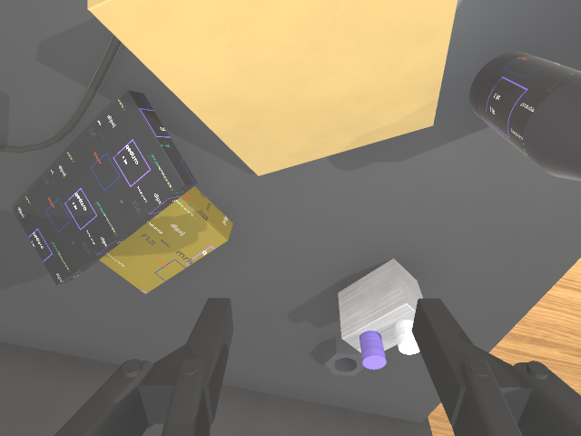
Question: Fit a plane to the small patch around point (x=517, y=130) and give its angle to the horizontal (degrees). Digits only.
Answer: 90

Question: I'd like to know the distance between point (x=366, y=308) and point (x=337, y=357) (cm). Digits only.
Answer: 9.7

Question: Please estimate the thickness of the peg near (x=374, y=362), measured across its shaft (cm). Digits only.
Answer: 1.8

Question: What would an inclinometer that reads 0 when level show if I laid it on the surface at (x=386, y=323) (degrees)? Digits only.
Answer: 0

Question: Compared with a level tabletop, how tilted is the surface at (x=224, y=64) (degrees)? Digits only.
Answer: 40

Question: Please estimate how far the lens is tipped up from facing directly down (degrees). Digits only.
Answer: 34

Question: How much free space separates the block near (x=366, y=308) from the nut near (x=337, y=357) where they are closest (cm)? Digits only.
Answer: 4.1

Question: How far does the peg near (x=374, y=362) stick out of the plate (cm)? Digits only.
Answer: 2.3

